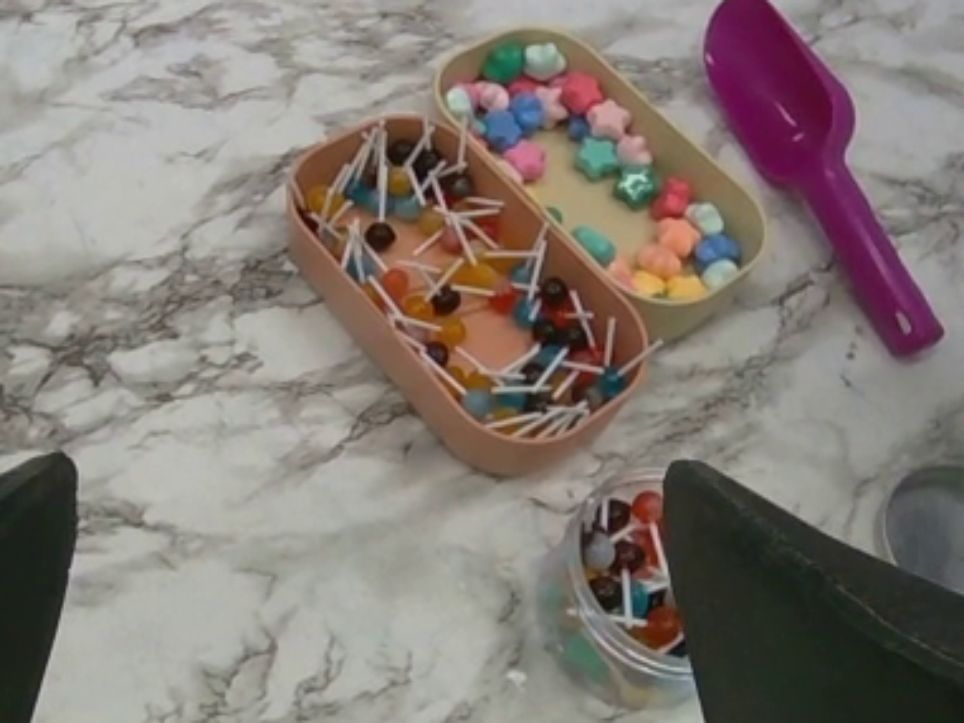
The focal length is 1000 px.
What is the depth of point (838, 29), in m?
0.648
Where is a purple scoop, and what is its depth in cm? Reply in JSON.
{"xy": [790, 112], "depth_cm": 55.1}
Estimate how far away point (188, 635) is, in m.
0.397
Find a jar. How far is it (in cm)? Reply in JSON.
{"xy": [593, 648], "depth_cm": 37.2}
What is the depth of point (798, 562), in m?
0.101
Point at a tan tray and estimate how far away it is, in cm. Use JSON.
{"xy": [588, 200], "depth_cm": 53.5}
